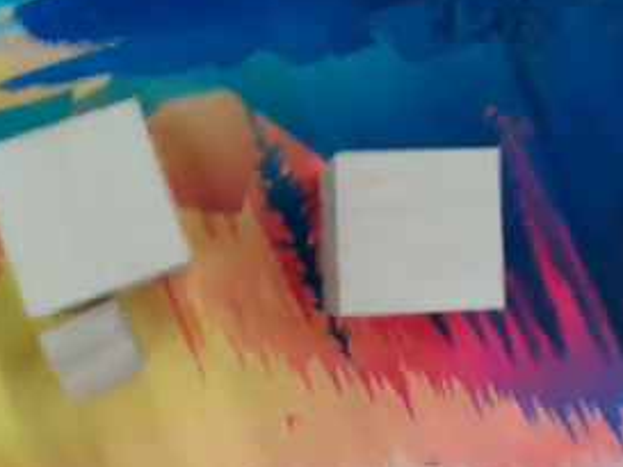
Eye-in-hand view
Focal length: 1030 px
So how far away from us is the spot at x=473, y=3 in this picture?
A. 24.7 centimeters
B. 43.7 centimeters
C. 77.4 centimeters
B
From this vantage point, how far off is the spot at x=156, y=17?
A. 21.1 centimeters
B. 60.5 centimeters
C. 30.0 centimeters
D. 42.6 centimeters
D
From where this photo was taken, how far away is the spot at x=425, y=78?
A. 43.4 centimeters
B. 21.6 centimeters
A
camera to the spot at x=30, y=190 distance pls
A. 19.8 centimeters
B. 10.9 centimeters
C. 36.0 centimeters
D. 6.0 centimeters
C
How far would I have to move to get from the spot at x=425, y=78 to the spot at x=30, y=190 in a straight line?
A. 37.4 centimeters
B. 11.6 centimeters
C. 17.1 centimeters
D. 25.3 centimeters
C
